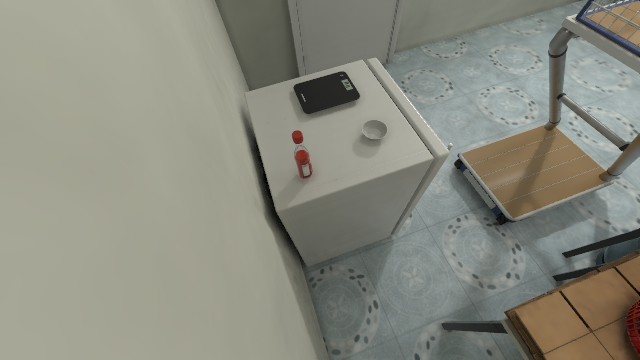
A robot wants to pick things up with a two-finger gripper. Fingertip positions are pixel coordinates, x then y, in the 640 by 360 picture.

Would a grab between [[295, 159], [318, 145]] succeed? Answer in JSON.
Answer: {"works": false, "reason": "misses"}

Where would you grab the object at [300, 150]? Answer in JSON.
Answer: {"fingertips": [[287, 150], [310, 136]]}

